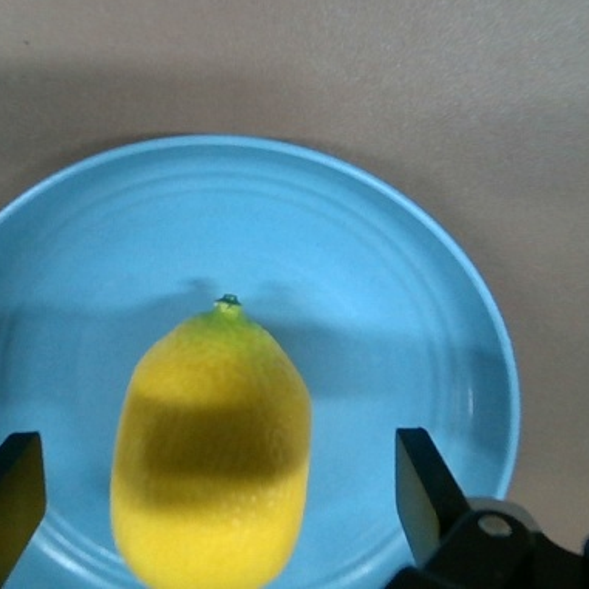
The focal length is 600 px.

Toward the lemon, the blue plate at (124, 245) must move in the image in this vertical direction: down.
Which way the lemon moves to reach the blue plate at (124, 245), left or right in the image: left.
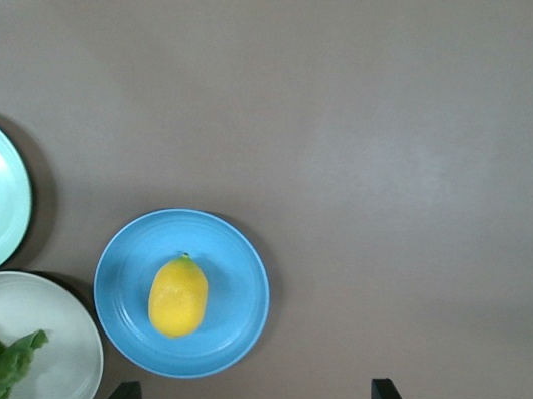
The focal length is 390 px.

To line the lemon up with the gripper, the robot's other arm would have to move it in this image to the right.
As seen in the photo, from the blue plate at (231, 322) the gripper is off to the right.
